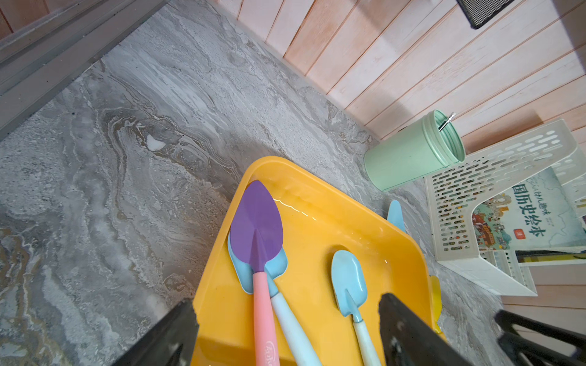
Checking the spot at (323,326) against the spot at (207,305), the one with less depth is the spot at (207,305).
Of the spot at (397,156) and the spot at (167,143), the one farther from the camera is the spot at (397,156).
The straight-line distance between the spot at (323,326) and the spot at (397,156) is 12.5 in.
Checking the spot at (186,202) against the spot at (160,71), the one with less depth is the spot at (186,202).
